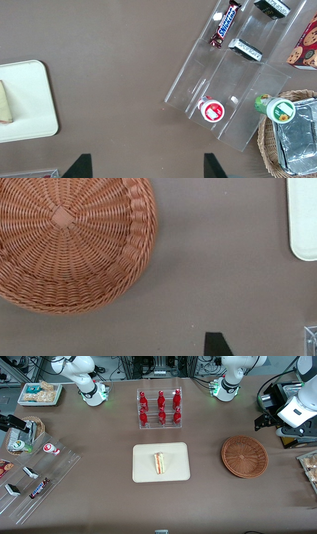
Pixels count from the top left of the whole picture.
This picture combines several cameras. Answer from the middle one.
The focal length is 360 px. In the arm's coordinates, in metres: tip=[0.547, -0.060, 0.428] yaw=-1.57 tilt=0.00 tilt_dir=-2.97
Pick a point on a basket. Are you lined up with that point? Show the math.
Basket: at (58, 214)
Spot straight below the gripper: (118, 211)
Offset right in the picture: about -0.095 m
Offset up in the picture: about -0.005 m
Picture right, in the arm's axes = (cos(yaw), sin(yaw)) = (cos(-1.57), sin(-1.57)) = (0.001, -1.000)
Picture up, in the arm's axes = (-sin(yaw), cos(yaw)) = (1.000, 0.001)
Move = offset right * picture right + offset up * picture up = -0.095 * (0.001, -1.000) + (-0.005) * (1.000, 0.001) = (-0.005, 0.095) m
Goal = tip + move = (0.547, -0.060) + (-0.005, 0.095) = (0.542, 0.035) m
Distance to move = sqrt((-0.005)^2 + 0.095^2) = 0.095 m
Lined up (within 0.02 m)? 0.095 >= 0.02, so no
